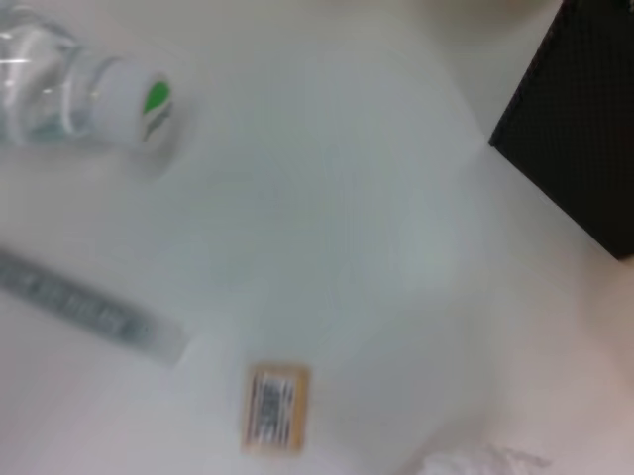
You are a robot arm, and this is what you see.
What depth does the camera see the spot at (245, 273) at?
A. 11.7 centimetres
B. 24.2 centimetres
B. 24.2 centimetres
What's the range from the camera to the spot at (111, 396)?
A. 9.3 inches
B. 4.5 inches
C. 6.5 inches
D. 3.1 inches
A. 9.3 inches
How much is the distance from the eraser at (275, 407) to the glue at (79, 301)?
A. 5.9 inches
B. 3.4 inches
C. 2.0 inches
B. 3.4 inches
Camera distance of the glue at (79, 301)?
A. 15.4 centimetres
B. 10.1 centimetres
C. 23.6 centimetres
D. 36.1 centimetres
C. 23.6 centimetres
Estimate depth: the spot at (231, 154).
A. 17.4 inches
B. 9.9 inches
B. 9.9 inches
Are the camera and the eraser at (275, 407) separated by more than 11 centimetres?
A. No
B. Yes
B. Yes
